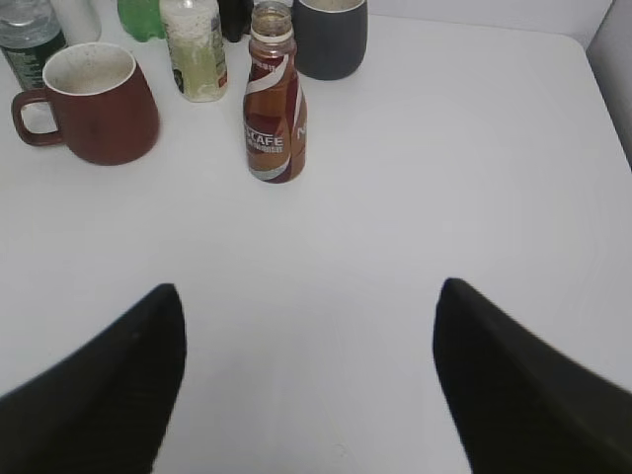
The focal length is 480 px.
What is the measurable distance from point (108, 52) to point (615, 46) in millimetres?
570

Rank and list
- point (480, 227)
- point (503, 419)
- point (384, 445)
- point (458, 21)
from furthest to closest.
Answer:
point (458, 21) → point (480, 227) → point (384, 445) → point (503, 419)

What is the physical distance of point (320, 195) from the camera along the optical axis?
451mm

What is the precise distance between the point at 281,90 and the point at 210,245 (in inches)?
5.60

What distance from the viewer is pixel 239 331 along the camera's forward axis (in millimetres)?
368

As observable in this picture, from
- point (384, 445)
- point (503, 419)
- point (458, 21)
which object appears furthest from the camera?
point (458, 21)

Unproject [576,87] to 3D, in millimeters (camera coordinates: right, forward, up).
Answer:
(297, 563, 151)

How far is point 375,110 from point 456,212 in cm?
15.2

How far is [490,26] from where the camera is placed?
63.1cm

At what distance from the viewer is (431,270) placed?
40.7 centimetres

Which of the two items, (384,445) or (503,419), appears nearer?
(503,419)

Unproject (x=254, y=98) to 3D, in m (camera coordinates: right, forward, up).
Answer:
(-0.051, 0.387, 0.096)

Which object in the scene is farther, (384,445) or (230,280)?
(230,280)

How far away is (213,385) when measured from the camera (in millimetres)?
344

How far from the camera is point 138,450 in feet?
0.288

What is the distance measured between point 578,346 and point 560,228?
0.112m

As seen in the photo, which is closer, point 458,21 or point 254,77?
point 254,77

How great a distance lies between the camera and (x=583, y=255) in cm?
42.3

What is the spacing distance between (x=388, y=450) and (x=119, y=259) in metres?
0.254

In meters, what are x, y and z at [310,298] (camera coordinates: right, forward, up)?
(-0.006, 0.386, -0.064)

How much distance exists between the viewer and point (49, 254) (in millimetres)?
401

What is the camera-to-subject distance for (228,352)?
35.8 cm

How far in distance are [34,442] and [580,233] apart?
0.462 meters
